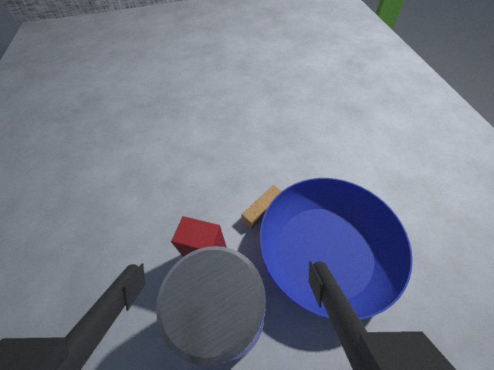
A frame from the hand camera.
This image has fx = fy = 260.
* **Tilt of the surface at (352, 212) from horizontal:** 43°
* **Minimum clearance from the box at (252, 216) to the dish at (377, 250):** 1 cm
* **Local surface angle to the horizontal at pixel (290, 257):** 0°
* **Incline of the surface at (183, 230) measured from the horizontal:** 0°
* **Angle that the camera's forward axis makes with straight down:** 33°
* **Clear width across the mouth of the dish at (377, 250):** 15 cm
